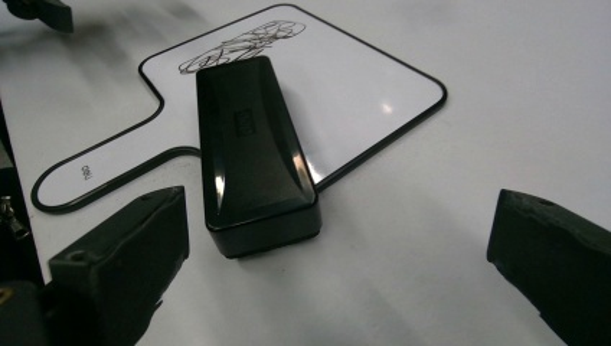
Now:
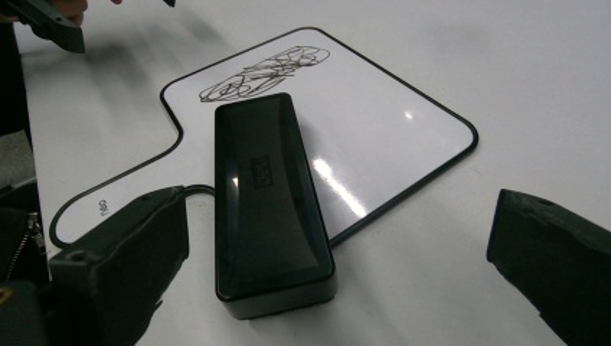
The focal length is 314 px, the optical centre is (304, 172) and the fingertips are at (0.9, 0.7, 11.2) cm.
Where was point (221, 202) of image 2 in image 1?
[206, 152]
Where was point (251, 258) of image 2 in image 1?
[238, 194]
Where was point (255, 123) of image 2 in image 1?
[236, 82]
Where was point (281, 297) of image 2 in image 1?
[268, 227]
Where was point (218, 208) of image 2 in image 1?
[204, 160]
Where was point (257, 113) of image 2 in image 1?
[237, 73]
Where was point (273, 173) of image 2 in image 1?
[256, 123]
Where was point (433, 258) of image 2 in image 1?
[410, 198]
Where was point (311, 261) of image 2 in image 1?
[296, 192]
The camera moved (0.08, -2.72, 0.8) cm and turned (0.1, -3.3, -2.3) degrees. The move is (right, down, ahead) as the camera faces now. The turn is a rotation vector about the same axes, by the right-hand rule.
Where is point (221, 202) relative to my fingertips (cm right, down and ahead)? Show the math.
Match in image 1: (206, 152)
Lens distortion: small
With the camera's turn undone = (206, 152) rotated by (-0.1, 3.3, 2.3) degrees = (226, 149)
Shift in y = 149 − 202 = -53 px
Pixels from centre = 149 − 172 = -23 px
Depth = (focal length × move down − pixels from centre × move ahead) ÷ shift = (314 × (-2.72) − (-23) × 0.8) ÷ (-53) = (-854.08 − (-18.4)) ÷ (-53) = -835.68 ÷ (-53) = 15.8 cm
Right of the camera = (x − centre x) × depth ÷ focal length = (221 − 304) × 15.8 ÷ 314 = -4.2 cm
Down from the camera = (y − centre y) × depth ÷ focal length = (202 − 172) × 15.8 ÷ 314 = 1.5 cm
Offset = (right, down, depth) − fingertips = (-4.2, 1.5, 15.8) − (0.9, 0.7, 11.2) = (-5.1, 0.8, 4.6) cm
Would the fingertips close on that exact spot? no
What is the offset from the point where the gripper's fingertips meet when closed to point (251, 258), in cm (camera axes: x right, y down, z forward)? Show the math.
Match in image 1: (238, 194)
Lens distortion: small
With the camera's turn undone = (238, 194) rotated by (-0.1, 3.3, 2.3) degrees = (256, 192)
Shift in y = 192 − 258 = -66 px
Pixels from centre = 192 − 172 = 20 px
Depth = (focal length × move down − pixels from centre × move ahead) ÷ shift = (314 × (-2.72) − 20 × 0.8) ÷ (-66) = (-854.08 − 16) ÷ (-66) = -870.08 ÷ (-66) = 13.2 cm
Right of the camera = (x − centre x) × depth ÷ focal length = (251 − 304) × 13.2 ÷ 314 = -2.2 cm
Down from the camera = (y − centre y) × depth ÷ focal length = (258 − 172) × 13.2 ÷ 314 = 3.6 cm
Offset = (right, down, depth) − fingertips = (-2.2, 3.6, 13.2) − (0.9, 0.7, 11.2) = (-3.1, 2.9, 2.0) cm
Would the fingertips close on that exact spot? no
